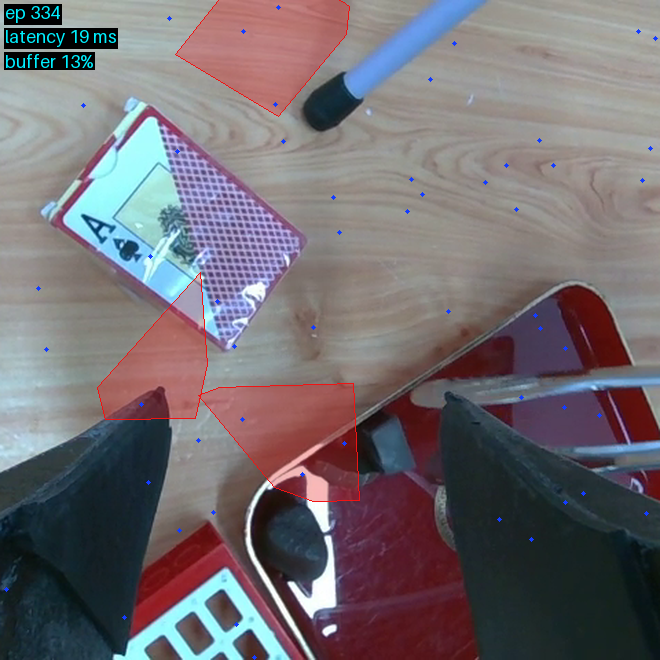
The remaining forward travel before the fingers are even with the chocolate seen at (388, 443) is 5.7 centimetres.
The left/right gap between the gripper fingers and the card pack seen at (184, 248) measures 5.2 centimetres left.
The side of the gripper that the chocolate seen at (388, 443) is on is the right.
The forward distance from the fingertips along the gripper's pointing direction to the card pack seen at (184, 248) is 10.7 centimetres.
